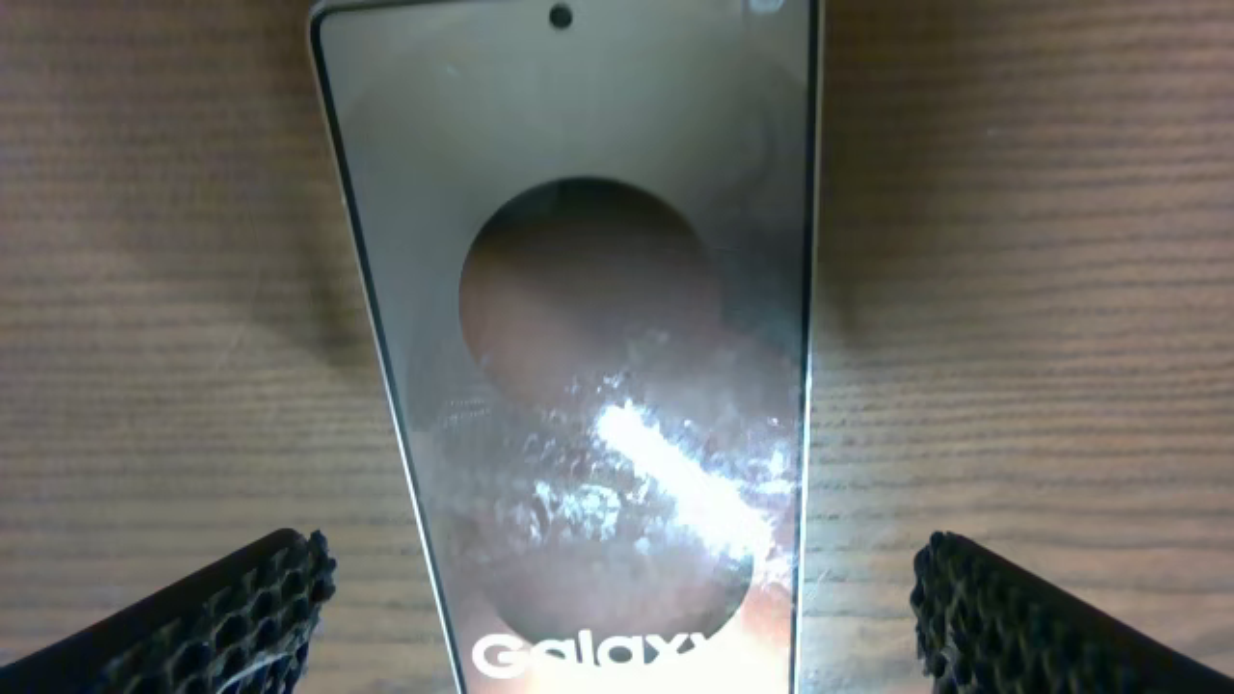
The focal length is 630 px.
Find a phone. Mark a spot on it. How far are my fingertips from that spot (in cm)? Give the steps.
Where the fingertips would meet: at (615, 569), depth ≈ 9.5 cm
Phone: at (575, 137), depth ≈ 9.5 cm
Ahead = object depth − fingertip depth = 9.5 − 9.5 = 0.0 cm
Right of the fingertips ≈ -0.6 cm
Down from the fingertips ≈ -6.6 cm
Straight-line distance = √(ahead² + right² + down²) = √(0.0² + (-0.6)² + (-6.6)²) = 6.6 cm
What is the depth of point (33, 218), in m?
0.108
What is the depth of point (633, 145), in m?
0.095
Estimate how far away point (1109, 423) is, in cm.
12.9
